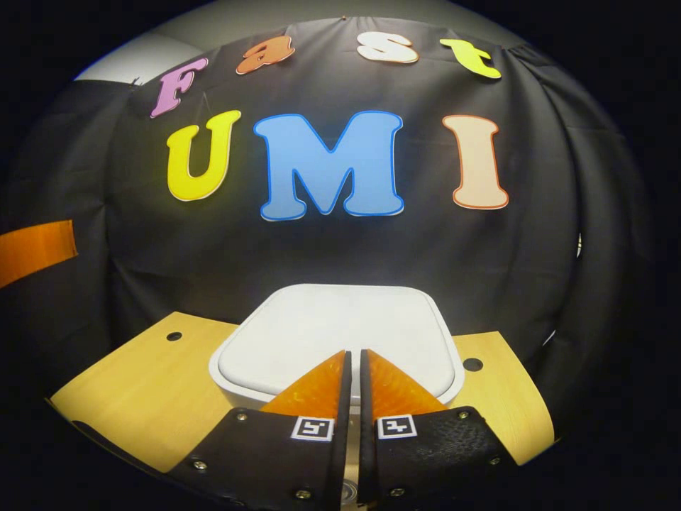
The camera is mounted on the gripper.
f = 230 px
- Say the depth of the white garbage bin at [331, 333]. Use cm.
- 19.0 centimeters
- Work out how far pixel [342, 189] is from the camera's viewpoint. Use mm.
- 463 millimeters
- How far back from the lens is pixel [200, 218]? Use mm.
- 505 millimeters
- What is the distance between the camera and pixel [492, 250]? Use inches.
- 18.5 inches
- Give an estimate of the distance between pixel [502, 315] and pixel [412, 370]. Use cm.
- 55.2 centimeters
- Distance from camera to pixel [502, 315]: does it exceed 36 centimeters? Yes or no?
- yes
